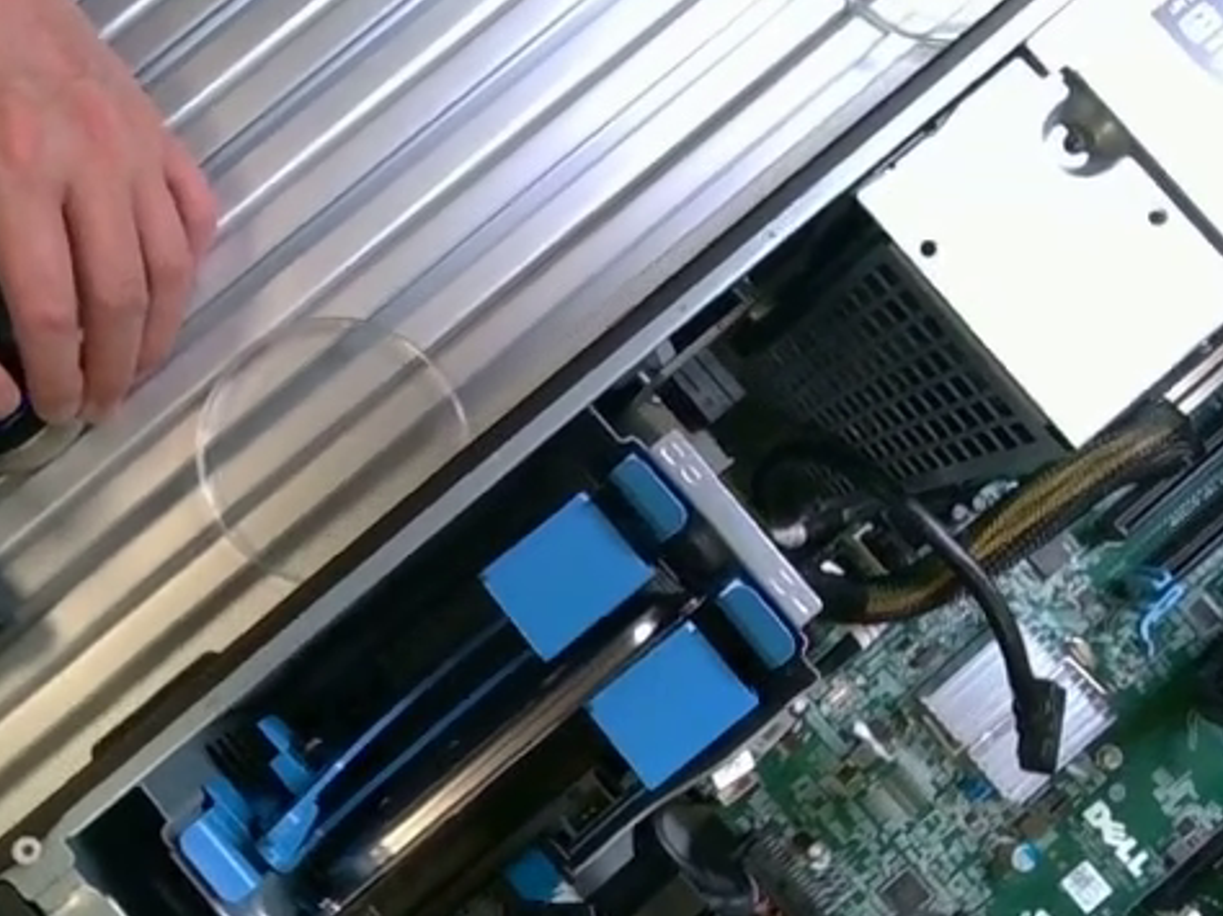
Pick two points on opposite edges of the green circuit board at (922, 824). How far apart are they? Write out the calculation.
True size ≈ 15.8 cm
Endpoints: (739, 824), (1219, 824)
Apparent size = 1219 − 739 = 480 px
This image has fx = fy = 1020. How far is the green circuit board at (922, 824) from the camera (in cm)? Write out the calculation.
Distance = focal length × true size / apparent size = 1020 × 15.8 / 480 = 33.6 cm
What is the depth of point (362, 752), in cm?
21.8
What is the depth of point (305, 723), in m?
0.240
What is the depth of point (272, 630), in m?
0.180
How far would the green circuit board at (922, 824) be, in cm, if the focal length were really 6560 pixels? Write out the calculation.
Distance = focal length × true size / apparent size = 6560 × 15.8 / 480 = 215.9 cm
